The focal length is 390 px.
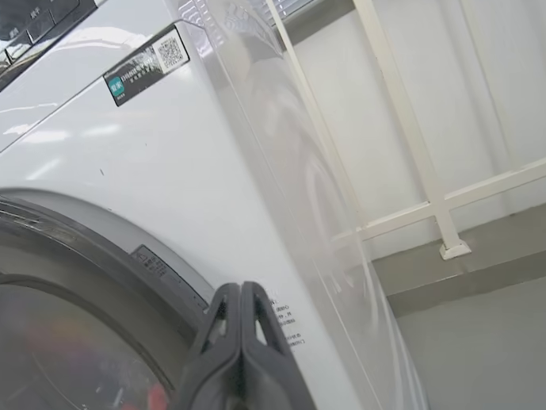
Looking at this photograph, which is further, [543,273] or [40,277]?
[543,273]

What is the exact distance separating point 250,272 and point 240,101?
0.447 feet

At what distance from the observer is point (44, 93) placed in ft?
0.929

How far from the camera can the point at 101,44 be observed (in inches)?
10.51

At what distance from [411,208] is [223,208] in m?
0.898

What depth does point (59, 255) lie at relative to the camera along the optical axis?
0.277 m

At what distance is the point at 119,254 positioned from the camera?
27.2 cm

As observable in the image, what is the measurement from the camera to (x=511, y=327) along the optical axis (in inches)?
33.26

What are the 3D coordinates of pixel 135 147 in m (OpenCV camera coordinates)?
(-0.103, -0.043, 0.284)

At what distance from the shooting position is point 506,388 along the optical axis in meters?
0.713

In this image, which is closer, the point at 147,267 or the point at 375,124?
the point at 147,267

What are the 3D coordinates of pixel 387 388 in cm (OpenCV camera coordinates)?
(12.6, 20.2, 42.8)

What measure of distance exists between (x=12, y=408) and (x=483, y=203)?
3.840 feet

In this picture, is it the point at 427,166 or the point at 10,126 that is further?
the point at 427,166

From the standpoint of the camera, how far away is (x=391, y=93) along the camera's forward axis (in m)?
1.014

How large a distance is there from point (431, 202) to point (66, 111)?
96.3cm

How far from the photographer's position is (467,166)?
3.512 ft

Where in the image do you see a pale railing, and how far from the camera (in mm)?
[435, 185], 1050 mm
